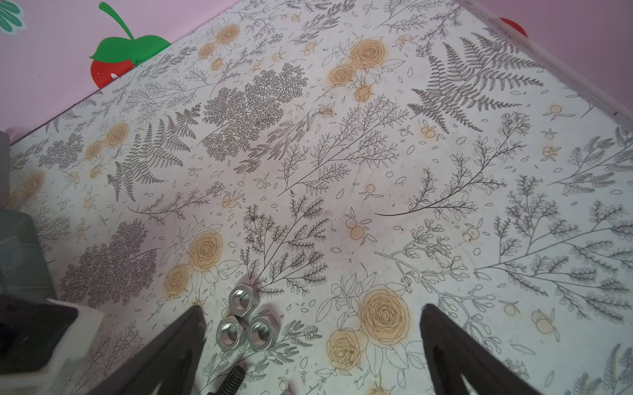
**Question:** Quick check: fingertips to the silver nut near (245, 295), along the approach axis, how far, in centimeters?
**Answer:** 8.4 cm

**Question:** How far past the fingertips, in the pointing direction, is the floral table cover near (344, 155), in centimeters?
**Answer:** 16.5 cm

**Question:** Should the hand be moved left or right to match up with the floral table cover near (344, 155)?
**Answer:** Right

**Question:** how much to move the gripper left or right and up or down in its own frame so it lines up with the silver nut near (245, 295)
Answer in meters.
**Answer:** Left by 0.065 m, down by 0.085 m

